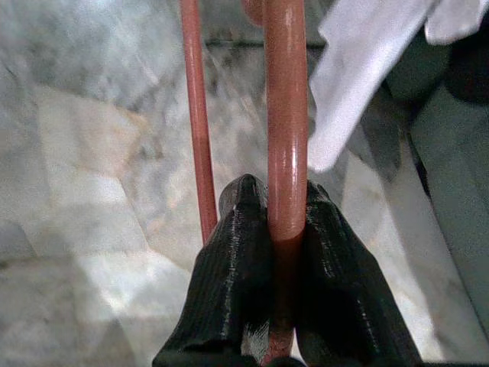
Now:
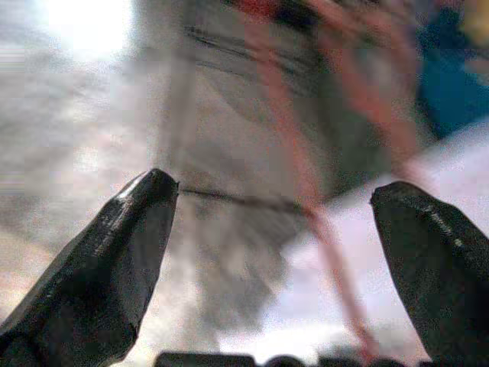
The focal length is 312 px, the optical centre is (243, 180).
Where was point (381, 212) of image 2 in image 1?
on the gripper
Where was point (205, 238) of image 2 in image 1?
[230, 104]
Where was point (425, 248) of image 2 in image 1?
on the gripper
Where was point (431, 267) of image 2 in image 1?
on the gripper
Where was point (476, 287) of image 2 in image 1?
on the gripper
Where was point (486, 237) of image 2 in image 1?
on the gripper
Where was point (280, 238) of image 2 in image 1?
hidden
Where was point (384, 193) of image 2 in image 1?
on the gripper
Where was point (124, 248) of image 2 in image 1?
on the gripper
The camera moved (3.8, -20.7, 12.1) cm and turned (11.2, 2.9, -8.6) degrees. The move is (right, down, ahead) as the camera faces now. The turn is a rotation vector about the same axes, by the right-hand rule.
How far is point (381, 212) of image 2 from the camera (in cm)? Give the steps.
Same point in image 1: it moves with the camera, so can't triangulate
Depth ~ 9.7 cm
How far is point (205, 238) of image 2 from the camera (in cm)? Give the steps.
Same point in image 1: (230, 104)
Lens distortion: small
Corrected for the turn = (230, 104) rotated by (-11.2, -2.9, 8.6) degrees = (221, 164)
Shift in y = 164 - 238 = -74 px
Pixels from centre = 164 - 180 = -16 px
Depth = (focal length * move down - pixels from centre * move ahead) / shift = (312 * (-20.7) - (-16) * 12.1) / (-74) = (-6458.4 - (-193.6)) / (-74) = -6264.8 / (-74) = 84.7 cm
